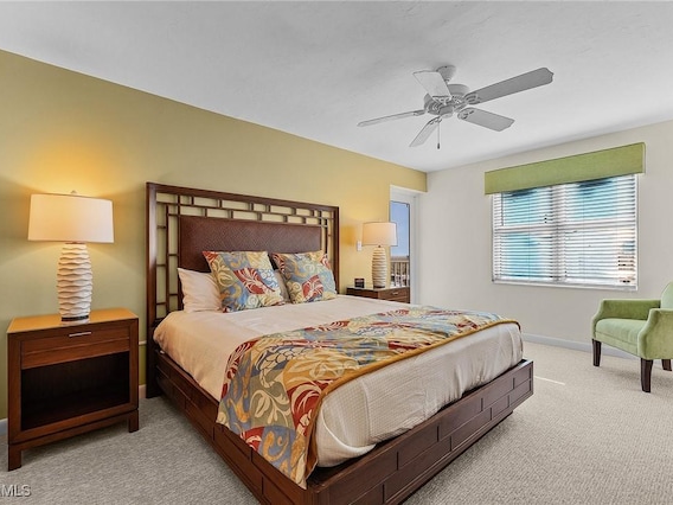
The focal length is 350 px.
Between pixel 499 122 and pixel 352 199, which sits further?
pixel 352 199

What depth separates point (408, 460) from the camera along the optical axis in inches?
62.3

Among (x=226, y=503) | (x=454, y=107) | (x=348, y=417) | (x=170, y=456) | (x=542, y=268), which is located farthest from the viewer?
(x=542, y=268)

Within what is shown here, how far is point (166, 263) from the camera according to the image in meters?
3.03

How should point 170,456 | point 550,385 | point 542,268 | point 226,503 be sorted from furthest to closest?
point 542,268 → point 550,385 → point 170,456 → point 226,503

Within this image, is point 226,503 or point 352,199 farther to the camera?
point 352,199

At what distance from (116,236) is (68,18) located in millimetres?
1475

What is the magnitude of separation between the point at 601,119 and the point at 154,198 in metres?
4.36

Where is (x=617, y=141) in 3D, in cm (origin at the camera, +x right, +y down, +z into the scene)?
(313, -123, 393)

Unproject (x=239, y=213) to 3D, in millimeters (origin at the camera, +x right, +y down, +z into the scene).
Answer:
(-1004, -398, 3558)

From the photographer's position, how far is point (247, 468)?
1.61m

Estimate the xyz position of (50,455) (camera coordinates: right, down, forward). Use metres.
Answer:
(-1.71, 1.21, 2.03)

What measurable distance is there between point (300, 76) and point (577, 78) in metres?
2.15

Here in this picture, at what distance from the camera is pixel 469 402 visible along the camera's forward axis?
1982 mm

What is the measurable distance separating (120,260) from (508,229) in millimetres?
4691

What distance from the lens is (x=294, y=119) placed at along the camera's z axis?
3.52 metres

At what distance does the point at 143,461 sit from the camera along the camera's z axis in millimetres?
1978

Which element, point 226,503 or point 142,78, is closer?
point 226,503

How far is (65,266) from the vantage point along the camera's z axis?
86.6 inches

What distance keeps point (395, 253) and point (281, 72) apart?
11.7 ft

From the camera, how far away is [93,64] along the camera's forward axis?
2485 mm

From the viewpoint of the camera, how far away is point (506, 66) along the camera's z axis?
252 centimetres

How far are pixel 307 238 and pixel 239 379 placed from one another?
2505 mm
